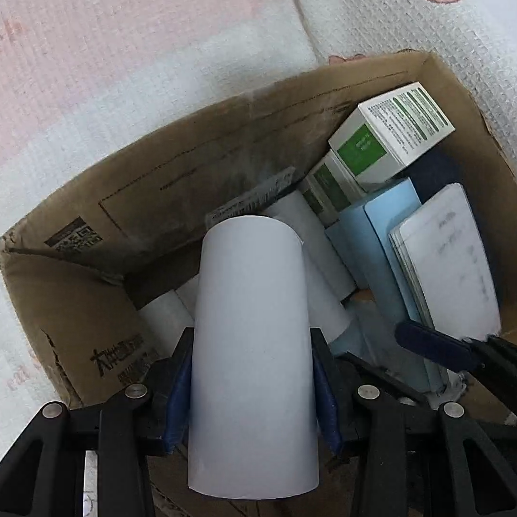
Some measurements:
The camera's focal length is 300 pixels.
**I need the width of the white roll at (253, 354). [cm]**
Roughly 4.2 cm

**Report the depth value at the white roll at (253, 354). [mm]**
Roughly 92 mm

